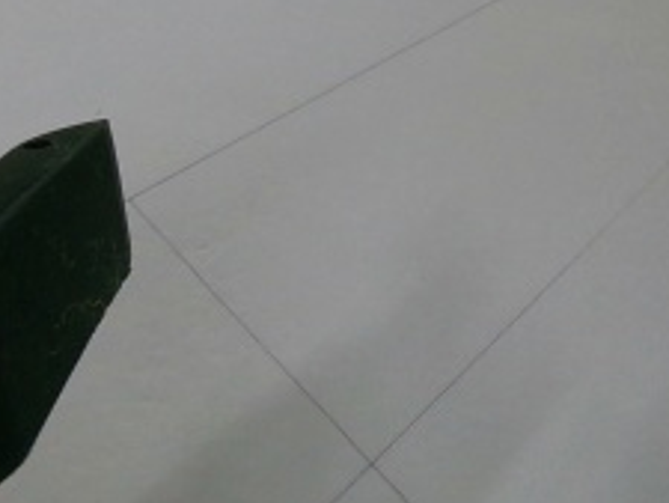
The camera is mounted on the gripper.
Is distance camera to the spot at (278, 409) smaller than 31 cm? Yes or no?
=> Yes
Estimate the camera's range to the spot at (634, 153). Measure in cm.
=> Around 20.2 cm
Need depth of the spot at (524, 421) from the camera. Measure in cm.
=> Around 14.6 cm
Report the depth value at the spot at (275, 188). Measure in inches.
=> Around 6.9 in
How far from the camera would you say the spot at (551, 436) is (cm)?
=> Around 14.5 cm
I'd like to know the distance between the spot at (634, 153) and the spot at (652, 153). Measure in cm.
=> Around 0.7 cm
